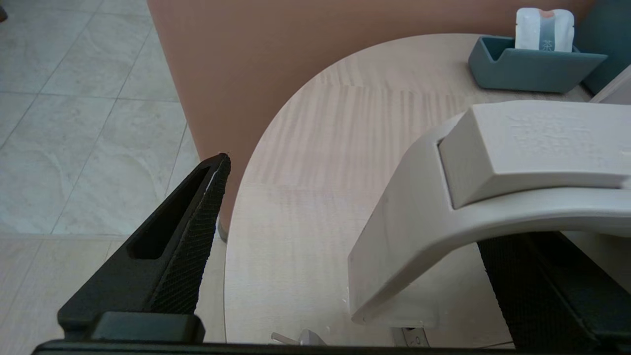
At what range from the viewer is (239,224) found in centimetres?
24.7

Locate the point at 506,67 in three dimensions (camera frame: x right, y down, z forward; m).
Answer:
(0.207, -0.125, 0.345)

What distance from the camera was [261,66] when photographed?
495mm

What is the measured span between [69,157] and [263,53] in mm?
1070

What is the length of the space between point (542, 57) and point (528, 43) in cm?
4.2

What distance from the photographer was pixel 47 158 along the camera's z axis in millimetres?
1147

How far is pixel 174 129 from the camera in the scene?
1.275 meters

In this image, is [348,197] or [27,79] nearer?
[348,197]

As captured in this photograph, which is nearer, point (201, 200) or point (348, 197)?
point (201, 200)

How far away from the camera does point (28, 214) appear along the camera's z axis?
3.368 ft

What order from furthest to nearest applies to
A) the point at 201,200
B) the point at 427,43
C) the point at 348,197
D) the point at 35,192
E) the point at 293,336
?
the point at 35,192
the point at 427,43
the point at 348,197
the point at 293,336
the point at 201,200

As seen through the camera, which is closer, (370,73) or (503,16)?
(370,73)

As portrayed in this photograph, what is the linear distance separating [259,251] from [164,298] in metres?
0.163

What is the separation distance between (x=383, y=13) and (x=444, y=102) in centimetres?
15.8

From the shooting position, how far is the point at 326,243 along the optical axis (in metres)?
0.245

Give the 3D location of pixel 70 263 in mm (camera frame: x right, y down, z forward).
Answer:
(-739, 245, 956)

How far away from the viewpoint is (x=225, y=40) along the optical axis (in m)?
0.461

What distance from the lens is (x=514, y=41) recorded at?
1.223 feet

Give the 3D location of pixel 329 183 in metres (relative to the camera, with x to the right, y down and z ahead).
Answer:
(0.012, 0.001, 0.278)

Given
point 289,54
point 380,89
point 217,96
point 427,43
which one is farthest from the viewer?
point 217,96

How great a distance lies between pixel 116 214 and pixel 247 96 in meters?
0.786

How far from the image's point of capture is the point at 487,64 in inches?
13.95
